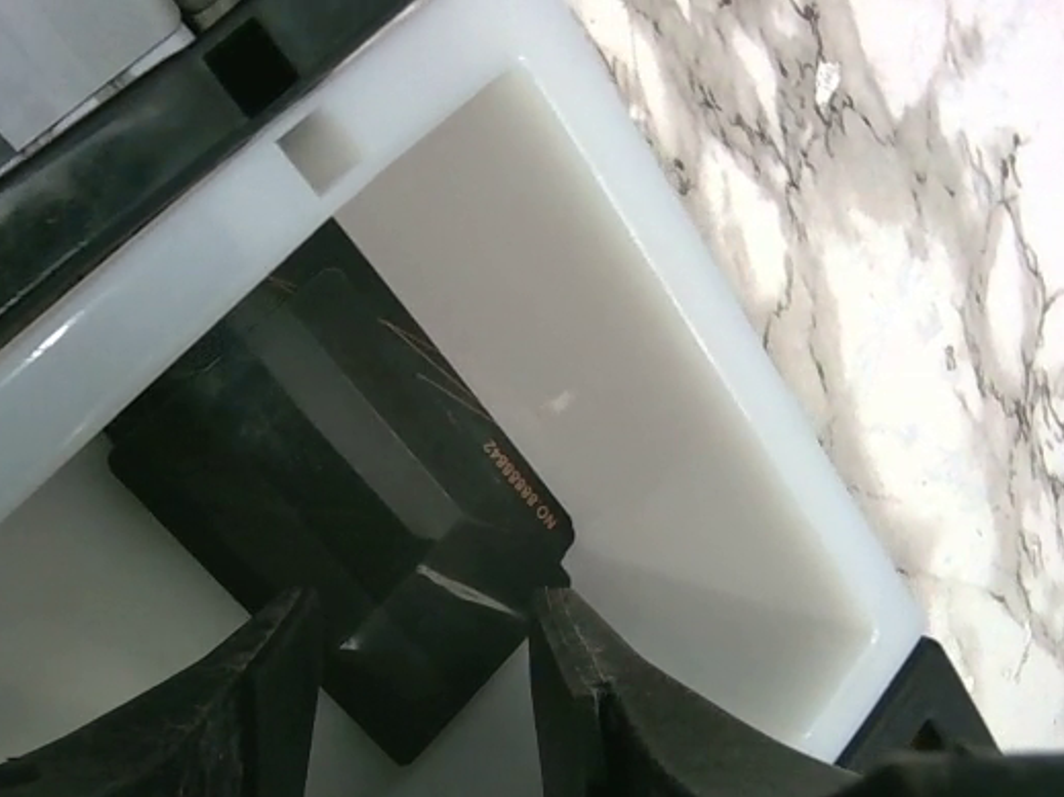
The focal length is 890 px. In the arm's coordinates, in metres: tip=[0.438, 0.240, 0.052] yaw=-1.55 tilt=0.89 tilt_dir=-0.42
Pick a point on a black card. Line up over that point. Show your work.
Black card: at (351, 437)
Spot straight below the gripper: (365, 576)
Error right in the picture ≈ -0.003 m
Error up in the picture ≈ 0.027 m
Picture right, in the arm's axes = (cos(yaw), sin(yaw)) = (cos(-1.55), sin(-1.55)) = (0.021, -1.000)
Picture up, in the arm's axes = (-sin(yaw), cos(yaw)) = (1.000, 0.021)
Move = error right × picture right + error up × picture up = -0.003 × (0.021, -1.000) + 0.027 × (1.000, 0.021) = (0.027, 0.004) m
Target = tip + move = (0.438, 0.240) + (0.027, 0.004) = (0.465, 0.244) m
Distance to move = √(0.027² + 0.004²) = 0.027 m
Lined up before moving (within 0.02 m)? 0.027 ≥ 0.02, so no
